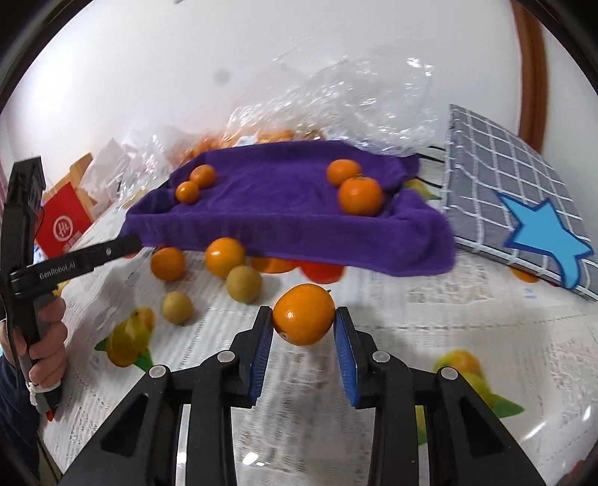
1. What's the camera depth reading for the spot at (229, 379)? Roughly is fine. Tell me briefly.
About 0.07 m from the camera.
2. What's the camera depth reading for the spot at (386, 354)? Roughly is fine. Tell me briefly.
About 0.07 m from the camera.
3. What's the camera depth reading for the spot at (116, 233)? Roughly is fine. Tell me briefly.
About 0.28 m from the camera.
